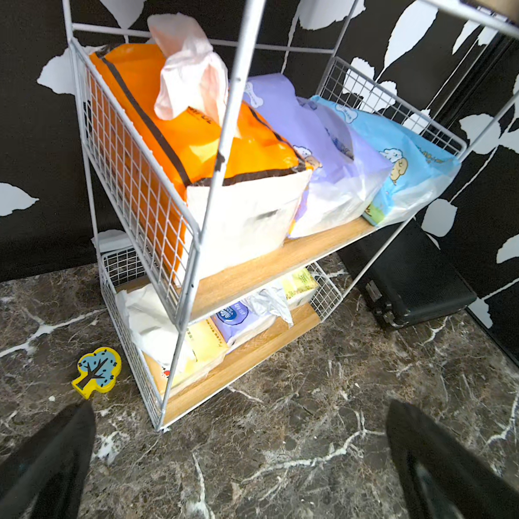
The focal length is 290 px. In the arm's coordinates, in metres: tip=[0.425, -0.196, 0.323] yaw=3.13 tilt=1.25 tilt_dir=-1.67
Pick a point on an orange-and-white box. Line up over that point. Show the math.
Orange-and-white box: at (198, 148)
Where the gripper would land: (169, 509)
Error right in the image ≈ -0.031 m (as if seen from straight overhead; perspective puts the point's pixel right of the landing spot)
Error up in the image ≈ 0.108 m
Image right, in the arm's axes = (cos(yaw), sin(yaw)) = (cos(3.13), sin(3.13)) = (-1.000, 0.012)
Image up, in the arm's axes = (-sin(yaw), cos(yaw)) = (-0.012, -1.000)
Move = error right × image right + error up × image up = -0.031 × (-1.000, 0.012) + 0.108 × (-0.012, -1.000) = (0.030, -0.108) m
Target = tip + move = (0.425, -0.196) + (0.030, -0.108) = (0.455, -0.304) m
Length of the move = √(0.030² + (-0.108)²) = 0.112 m
Already lined up (within 0.02 m)? 0.112 ≥ 0.02, so no
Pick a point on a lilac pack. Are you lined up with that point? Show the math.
Lilac pack: at (315, 148)
Where the gripper would land: (169, 509)
Error right in the image ≈ 0.051 m
Error up in the image ≈ 0.173 m
Image right, in the arm's axes = (cos(yaw), sin(yaw)) = (cos(3.13), sin(3.13)) = (-1.000, 0.012)
Image up, in the arm's axes = (-sin(yaw), cos(yaw)) = (-0.012, -1.000)
Move = error right × image right + error up × image up = 0.051 × (-1.000, 0.012) + 0.173 × (-0.012, -1.000) = (-0.053, -0.172) m
Target = tip + move = (0.425, -0.196) + (-0.053, -0.172) = (0.372, -0.368) m
Length of the move = √((-0.053)² + (-0.172)²) = 0.180 m
Lined up (within 0.02 m)? 0.180 ≥ 0.02, so no
